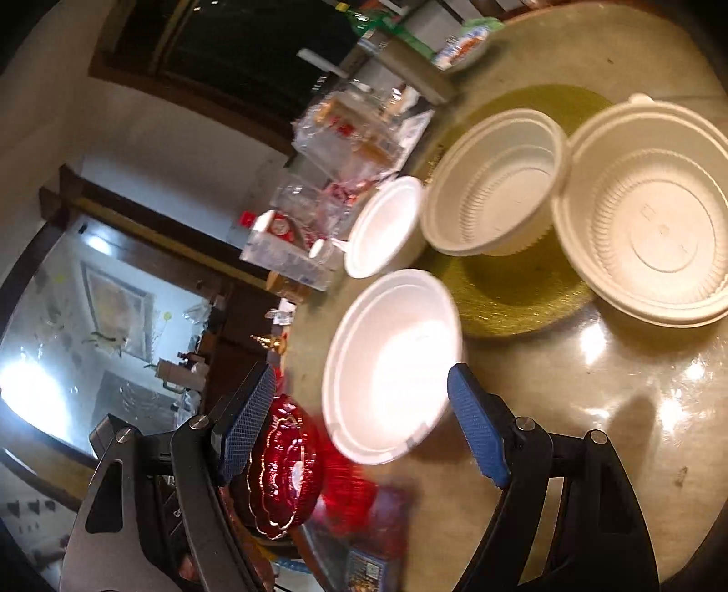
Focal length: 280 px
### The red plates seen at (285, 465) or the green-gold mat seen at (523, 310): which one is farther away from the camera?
The red plates.

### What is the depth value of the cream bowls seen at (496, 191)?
22.9 centimeters.

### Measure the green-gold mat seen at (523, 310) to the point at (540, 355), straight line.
3.7 centimeters.

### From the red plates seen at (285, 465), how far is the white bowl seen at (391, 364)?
23.9 centimeters.

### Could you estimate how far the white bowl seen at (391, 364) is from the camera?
25.0 centimeters.

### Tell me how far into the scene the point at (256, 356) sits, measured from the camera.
136.0 centimeters.

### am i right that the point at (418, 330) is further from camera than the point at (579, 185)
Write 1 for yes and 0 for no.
1

